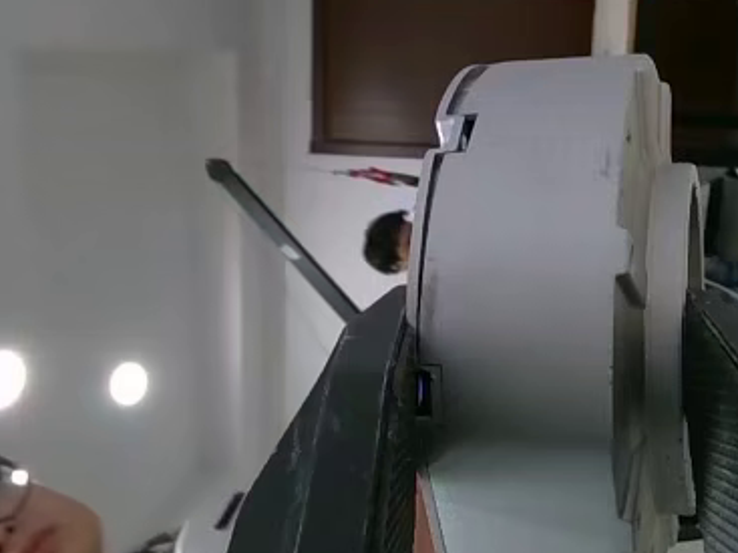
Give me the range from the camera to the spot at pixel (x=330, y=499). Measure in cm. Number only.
7.0
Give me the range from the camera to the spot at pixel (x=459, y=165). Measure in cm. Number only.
9.5
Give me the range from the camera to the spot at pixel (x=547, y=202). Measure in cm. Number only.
8.8
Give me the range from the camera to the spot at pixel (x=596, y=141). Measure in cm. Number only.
8.9
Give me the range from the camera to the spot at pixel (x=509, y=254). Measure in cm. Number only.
8.8
